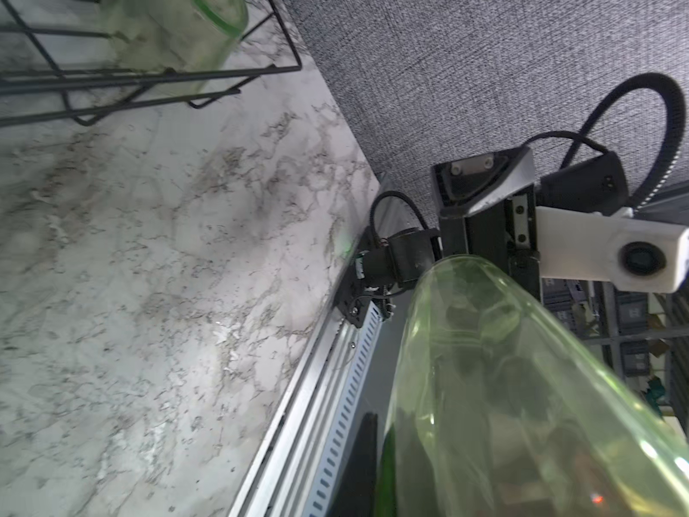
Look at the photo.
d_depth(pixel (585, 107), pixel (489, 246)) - 12.0 inches
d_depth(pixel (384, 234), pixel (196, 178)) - 12.2 inches
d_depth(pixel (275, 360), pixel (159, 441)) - 3.9 inches
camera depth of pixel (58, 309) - 8.8 inches
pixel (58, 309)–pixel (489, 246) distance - 12.1 inches
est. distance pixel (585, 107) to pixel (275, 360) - 27.1 inches
